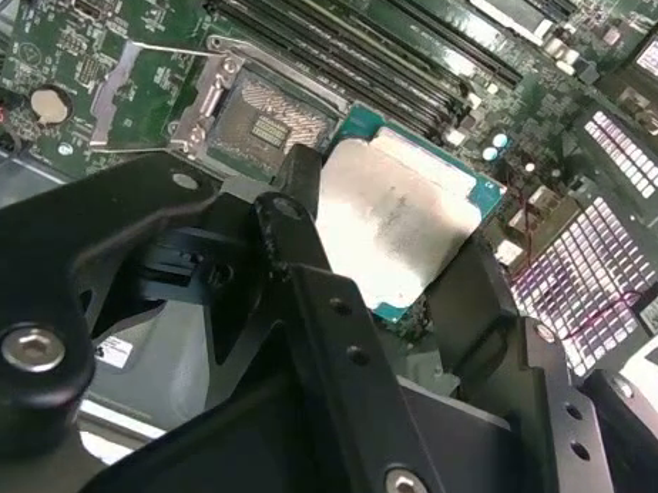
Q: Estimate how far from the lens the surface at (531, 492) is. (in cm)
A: I'd say 7.6 cm.
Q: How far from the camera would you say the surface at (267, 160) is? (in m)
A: 0.333 m from the camera.
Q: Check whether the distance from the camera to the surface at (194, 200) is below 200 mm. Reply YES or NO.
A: YES
